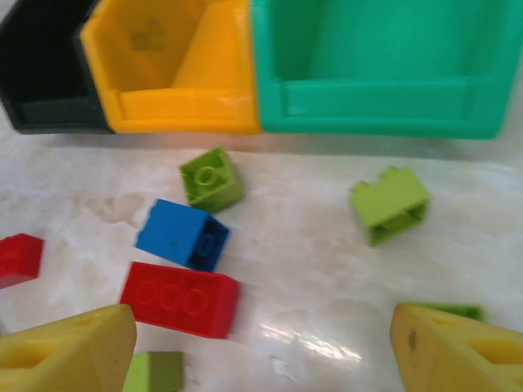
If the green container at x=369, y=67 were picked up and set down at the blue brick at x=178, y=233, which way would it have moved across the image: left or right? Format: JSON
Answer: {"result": "left"}
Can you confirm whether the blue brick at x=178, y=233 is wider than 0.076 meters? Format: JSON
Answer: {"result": false}
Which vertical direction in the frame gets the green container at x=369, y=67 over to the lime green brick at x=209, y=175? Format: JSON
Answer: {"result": "down"}
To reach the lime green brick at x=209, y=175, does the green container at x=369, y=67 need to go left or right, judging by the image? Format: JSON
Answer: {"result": "left"}
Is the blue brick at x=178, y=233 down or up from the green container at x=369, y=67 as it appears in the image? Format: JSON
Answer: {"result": "down"}
